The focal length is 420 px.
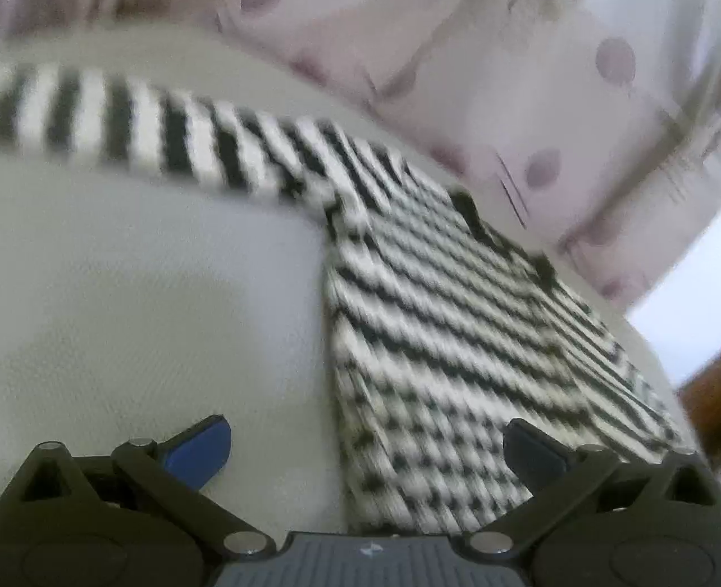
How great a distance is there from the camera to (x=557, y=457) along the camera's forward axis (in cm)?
9.6

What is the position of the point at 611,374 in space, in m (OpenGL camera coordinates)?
(0.314, -0.097, -0.455)

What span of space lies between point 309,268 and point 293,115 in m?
0.245

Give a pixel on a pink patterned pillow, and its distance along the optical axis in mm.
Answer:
[487, 59], 517 mm

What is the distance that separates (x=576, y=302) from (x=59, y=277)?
600mm

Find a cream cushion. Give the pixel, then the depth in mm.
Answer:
(123, 311), 158 mm

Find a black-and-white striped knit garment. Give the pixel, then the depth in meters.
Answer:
[459,311], 0.313 meters

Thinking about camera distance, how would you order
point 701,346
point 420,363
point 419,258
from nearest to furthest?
1. point 420,363
2. point 419,258
3. point 701,346

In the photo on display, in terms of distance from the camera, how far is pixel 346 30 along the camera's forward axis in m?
0.534

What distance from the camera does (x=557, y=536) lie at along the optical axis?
54mm

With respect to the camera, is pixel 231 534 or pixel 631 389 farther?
pixel 631 389

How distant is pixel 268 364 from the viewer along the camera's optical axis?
0.185 meters

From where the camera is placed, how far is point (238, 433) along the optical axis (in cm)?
15.2

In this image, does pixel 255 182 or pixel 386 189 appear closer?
pixel 255 182

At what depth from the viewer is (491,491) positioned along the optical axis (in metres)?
0.200

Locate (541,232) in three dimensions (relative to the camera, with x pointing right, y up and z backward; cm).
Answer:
(32.9, 11.5, -71.8)

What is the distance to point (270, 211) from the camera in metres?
0.272

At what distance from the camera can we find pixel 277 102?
42.5 cm

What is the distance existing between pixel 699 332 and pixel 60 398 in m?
1.195

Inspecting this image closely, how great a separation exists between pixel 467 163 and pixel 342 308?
508 millimetres
